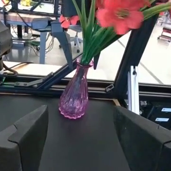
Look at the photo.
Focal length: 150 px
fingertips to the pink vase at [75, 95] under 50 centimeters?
Yes
